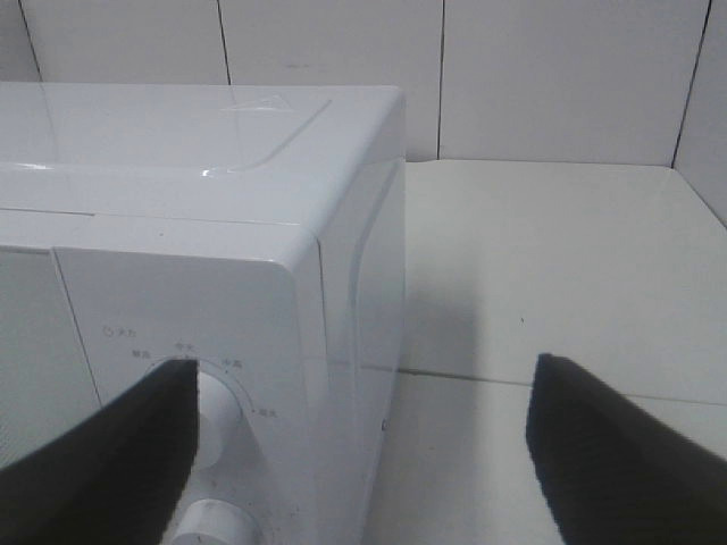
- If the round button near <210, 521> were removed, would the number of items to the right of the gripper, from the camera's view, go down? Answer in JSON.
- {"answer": "no"}
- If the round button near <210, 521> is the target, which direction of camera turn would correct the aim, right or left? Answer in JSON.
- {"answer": "left"}
